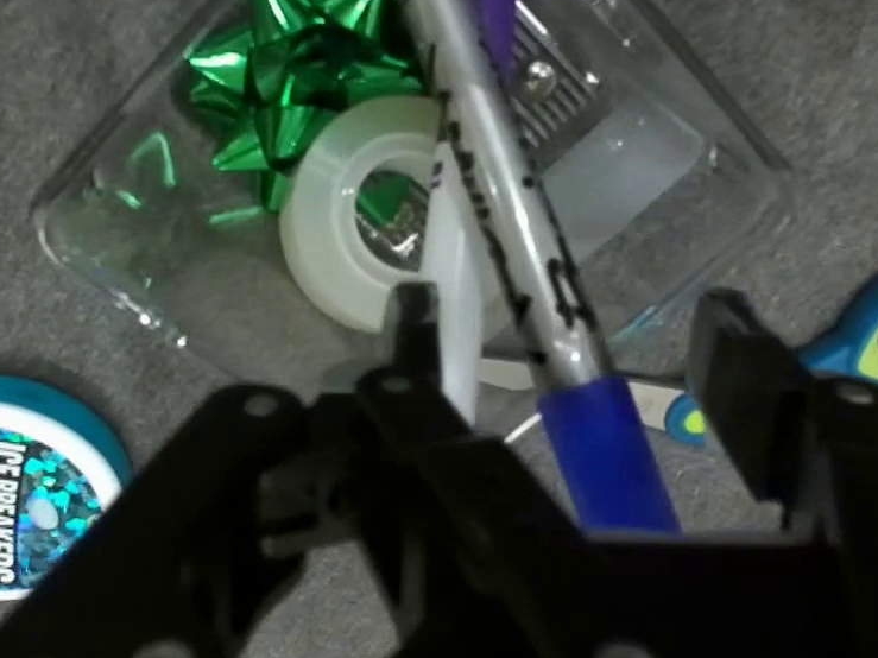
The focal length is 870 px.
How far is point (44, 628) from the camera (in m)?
0.079
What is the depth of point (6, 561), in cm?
26.6
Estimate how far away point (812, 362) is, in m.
0.264
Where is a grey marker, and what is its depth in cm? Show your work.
Position in the image: (553, 315)
Endpoints: (446, 130), (508, 107)
Size in the image = √((508 − 446)² + (130 − 107)²) = 66 px
True size ≈ 1.3 cm
Depth = focal length × true size / size in the image = 870 × 1.3 / 66 = 17.1 cm
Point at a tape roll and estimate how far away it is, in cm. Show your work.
Position in the image: (378, 137)
Endpoints: (338, 321), (369, 101)
Size in the image = √((369 − 338)² + (321 − 101)²) = 222 px
True size ≈ 5.2 cm
Depth = focal length × true size / size in the image = 870 × 5.2 / 222 = 20.4 cm
